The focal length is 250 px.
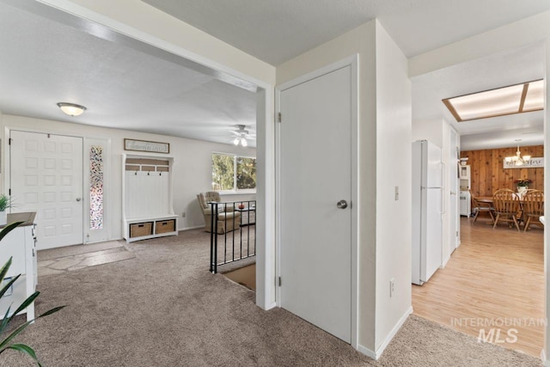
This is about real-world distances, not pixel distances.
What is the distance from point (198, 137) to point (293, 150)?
4.35 meters

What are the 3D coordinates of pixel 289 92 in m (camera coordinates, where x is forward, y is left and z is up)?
(2.23, -0.13, 0.82)

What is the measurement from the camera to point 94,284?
2855 millimetres

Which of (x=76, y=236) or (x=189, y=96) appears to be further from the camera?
(x=76, y=236)

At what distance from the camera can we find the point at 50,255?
3896 mm

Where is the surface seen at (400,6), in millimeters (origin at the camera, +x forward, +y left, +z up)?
(1572, -791, 1120)

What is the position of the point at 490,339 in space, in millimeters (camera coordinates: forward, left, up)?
(1898, -1644, -1194)

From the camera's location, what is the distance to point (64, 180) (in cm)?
443

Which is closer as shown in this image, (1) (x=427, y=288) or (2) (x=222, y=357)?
(2) (x=222, y=357)

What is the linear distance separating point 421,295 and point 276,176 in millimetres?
2029

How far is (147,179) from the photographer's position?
5.27 m

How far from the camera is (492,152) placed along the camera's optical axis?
7.95 m

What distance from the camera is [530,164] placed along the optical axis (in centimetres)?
734

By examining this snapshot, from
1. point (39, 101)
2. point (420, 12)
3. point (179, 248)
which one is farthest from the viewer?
point (179, 248)

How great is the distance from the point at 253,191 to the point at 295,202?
548 cm

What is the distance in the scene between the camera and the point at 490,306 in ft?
7.85

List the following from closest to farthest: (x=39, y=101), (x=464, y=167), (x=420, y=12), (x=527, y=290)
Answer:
1. (x=420, y=12)
2. (x=527, y=290)
3. (x=39, y=101)
4. (x=464, y=167)

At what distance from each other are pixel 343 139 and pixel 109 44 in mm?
2008

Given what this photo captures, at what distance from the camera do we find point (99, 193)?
4824 millimetres

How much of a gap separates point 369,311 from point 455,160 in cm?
387

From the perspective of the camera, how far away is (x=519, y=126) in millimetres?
4363

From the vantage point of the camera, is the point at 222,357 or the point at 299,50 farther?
the point at 299,50

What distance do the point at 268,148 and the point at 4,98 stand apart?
11.8 ft
